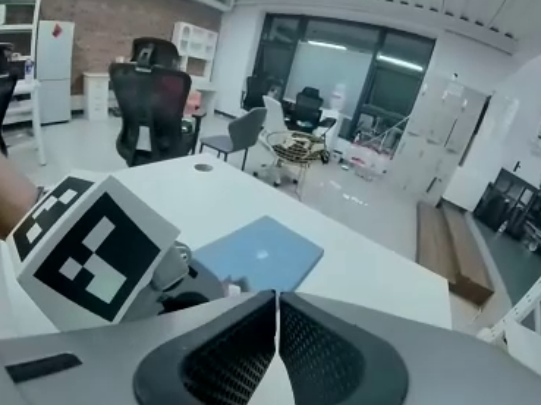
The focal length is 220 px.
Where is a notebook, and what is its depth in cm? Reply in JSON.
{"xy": [263, 254], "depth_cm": 37.8}
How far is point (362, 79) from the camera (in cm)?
362.7
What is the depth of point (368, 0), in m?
2.940
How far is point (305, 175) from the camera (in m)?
2.935
